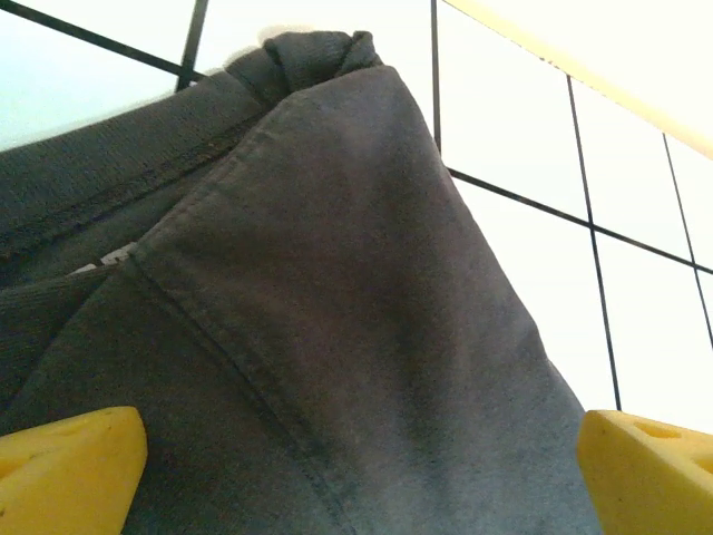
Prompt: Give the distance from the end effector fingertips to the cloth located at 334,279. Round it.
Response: approx. 0.05 metres

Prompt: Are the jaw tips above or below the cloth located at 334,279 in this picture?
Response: below

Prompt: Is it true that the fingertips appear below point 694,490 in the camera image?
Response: no

